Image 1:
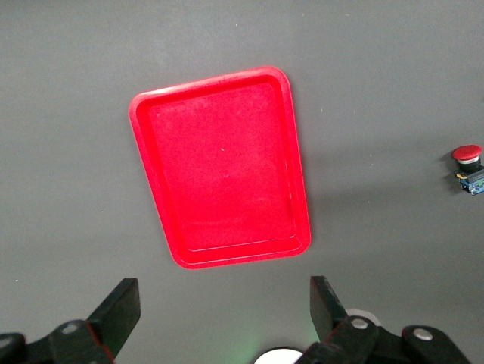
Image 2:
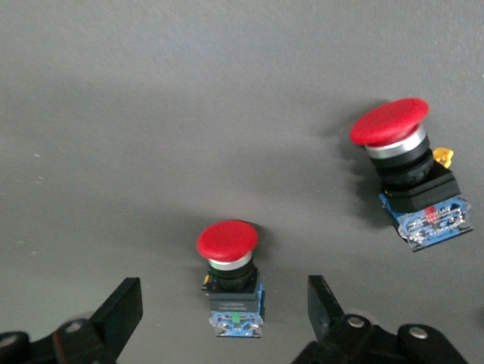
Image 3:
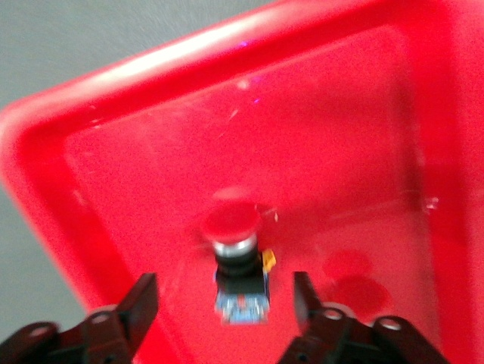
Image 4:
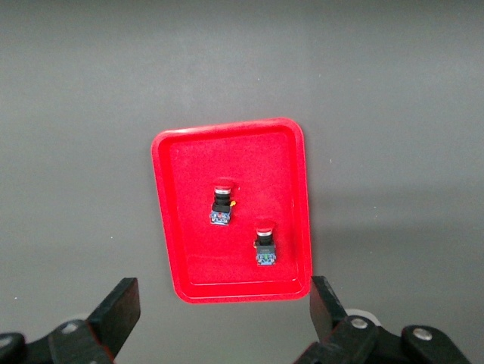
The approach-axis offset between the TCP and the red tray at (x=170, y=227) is 37.9 centimeters.
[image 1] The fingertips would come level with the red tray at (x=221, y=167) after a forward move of 36.4 centimeters.
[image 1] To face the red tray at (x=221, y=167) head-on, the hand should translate 3.1 centimeters to the left and 6.3 centimeters up.
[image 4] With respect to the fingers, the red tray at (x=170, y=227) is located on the left.
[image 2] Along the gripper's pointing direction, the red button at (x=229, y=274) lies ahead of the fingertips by 2.3 centimeters.
